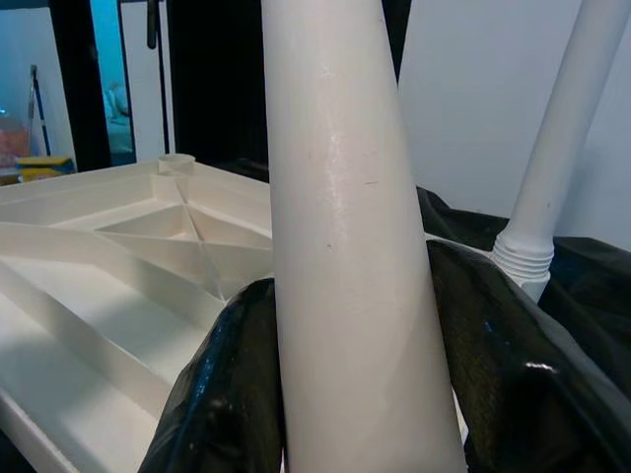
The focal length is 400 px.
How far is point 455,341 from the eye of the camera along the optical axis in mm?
72

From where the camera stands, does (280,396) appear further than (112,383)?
No

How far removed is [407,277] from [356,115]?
0.112 ft

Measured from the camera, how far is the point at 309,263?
0.075 meters

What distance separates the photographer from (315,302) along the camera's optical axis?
0.240ft

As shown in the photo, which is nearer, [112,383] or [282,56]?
[282,56]

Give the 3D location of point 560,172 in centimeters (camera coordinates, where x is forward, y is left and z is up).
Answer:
(28.7, -17.5, 4.2)

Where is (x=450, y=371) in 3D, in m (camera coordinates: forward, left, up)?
(0.075, -0.025, -0.026)

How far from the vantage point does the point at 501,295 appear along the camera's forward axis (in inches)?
2.60

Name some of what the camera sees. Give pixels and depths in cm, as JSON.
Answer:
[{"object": "slanted leg", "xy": [350, 246], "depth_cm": 7.4}]

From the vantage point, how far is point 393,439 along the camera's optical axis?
0.067 meters

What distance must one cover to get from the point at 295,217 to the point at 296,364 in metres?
0.028

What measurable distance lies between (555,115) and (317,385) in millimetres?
300

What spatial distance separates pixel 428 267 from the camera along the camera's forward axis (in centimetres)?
8.1

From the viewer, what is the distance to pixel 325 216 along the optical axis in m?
0.076

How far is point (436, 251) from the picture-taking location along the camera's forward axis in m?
0.084

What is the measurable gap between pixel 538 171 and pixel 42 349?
0.334m
